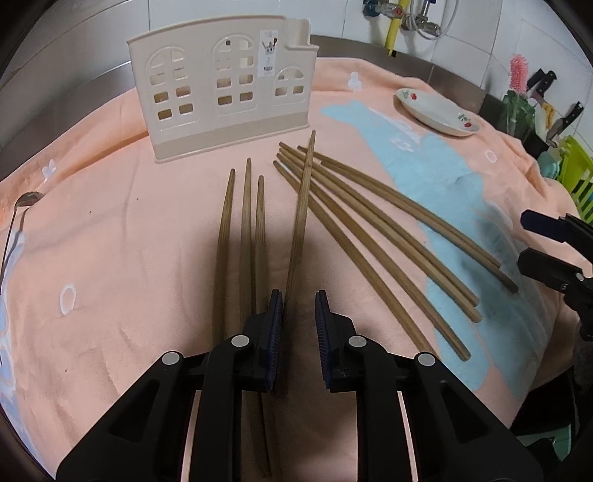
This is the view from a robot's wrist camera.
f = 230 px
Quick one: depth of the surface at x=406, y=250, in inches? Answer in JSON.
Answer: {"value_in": 6.3}
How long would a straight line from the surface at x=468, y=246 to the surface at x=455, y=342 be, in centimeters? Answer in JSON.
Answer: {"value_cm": 9.4}
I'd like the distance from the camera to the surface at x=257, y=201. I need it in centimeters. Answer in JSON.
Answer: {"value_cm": 17.7}
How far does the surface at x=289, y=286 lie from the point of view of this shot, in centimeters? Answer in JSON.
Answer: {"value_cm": 13.7}
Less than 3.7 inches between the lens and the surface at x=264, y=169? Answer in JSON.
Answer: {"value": false}
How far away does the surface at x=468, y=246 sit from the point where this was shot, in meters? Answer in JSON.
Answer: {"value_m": 0.165}
